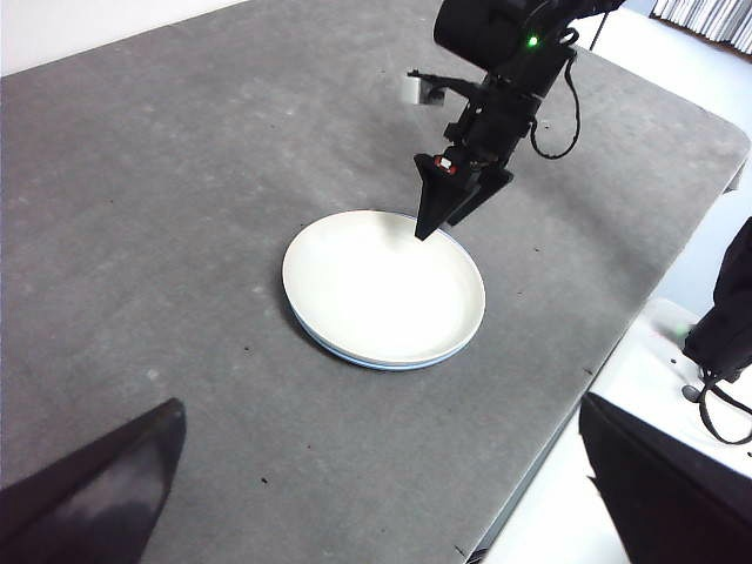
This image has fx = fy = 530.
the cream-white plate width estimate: 0.200 meters
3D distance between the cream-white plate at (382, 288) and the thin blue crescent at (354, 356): 0.089 meters
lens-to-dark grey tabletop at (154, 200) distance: 0.589 meters
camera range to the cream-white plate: 0.545 meters
